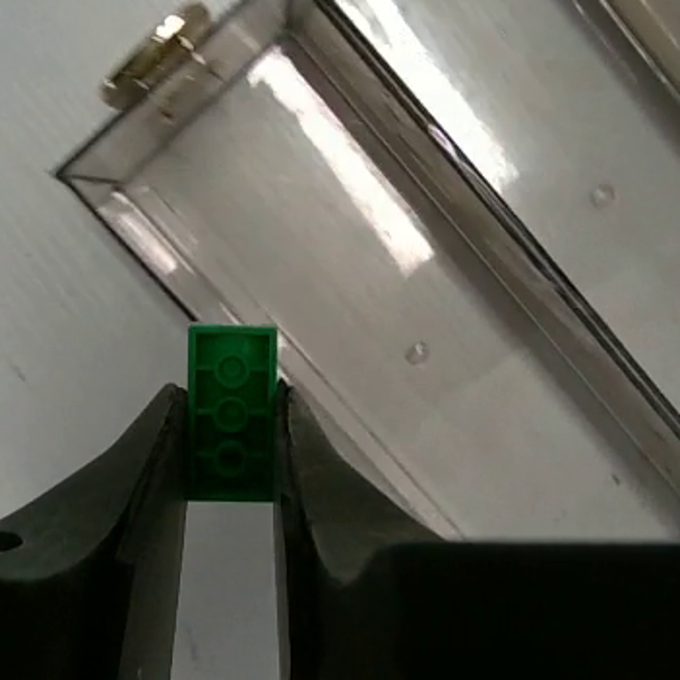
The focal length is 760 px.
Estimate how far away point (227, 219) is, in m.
0.253
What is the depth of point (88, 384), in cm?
26.3
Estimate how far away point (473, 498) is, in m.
0.265
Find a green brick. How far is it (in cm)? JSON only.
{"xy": [233, 361], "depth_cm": 13.5}
